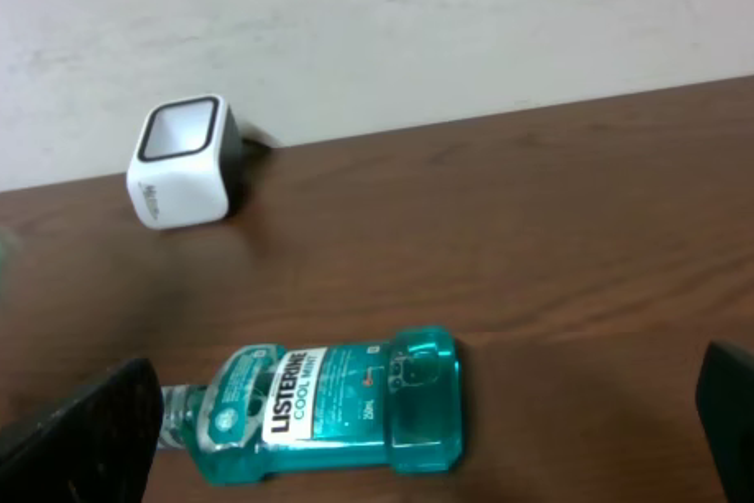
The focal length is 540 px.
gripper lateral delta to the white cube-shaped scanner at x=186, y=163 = Left: 207 mm.
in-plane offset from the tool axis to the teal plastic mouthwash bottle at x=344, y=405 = Left: 35 mm; down: 119 mm.
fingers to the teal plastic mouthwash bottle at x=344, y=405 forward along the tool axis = 117 mm.
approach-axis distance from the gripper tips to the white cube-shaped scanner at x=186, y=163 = 368 mm.
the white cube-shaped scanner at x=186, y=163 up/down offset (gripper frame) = Down: 91 mm.
